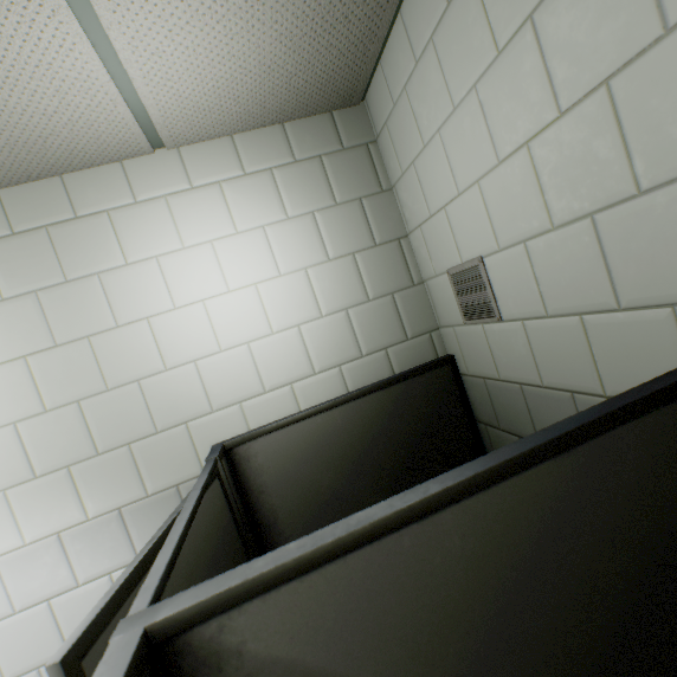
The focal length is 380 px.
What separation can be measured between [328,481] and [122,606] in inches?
40.8

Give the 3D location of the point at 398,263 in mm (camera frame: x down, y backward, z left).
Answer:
(-381, -1913, -304)

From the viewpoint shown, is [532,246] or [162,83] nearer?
[532,246]

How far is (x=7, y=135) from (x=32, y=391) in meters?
0.98

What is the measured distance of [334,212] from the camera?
1857mm

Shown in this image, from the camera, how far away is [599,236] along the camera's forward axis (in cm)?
93

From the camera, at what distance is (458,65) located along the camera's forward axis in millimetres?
1188

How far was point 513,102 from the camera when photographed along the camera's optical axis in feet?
3.40

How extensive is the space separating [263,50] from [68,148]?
85 cm

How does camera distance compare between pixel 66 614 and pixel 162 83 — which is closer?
pixel 162 83

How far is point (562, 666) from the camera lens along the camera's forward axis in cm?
71

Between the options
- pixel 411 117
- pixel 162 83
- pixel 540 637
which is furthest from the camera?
pixel 411 117

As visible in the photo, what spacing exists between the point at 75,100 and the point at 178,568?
149cm

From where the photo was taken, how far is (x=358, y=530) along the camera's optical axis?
64cm

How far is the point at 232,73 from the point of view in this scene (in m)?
1.39

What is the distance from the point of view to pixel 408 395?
1.81 meters

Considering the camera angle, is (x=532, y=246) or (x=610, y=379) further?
(x=532, y=246)

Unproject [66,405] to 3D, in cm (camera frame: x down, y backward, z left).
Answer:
(29, -163, 116)

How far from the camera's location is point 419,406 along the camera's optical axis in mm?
1817

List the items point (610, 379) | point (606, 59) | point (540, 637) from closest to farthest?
point (540, 637) → point (606, 59) → point (610, 379)

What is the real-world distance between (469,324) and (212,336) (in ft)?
3.79

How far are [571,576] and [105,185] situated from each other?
2.08 m

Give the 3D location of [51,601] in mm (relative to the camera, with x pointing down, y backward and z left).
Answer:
(1111, -1611, 1210)
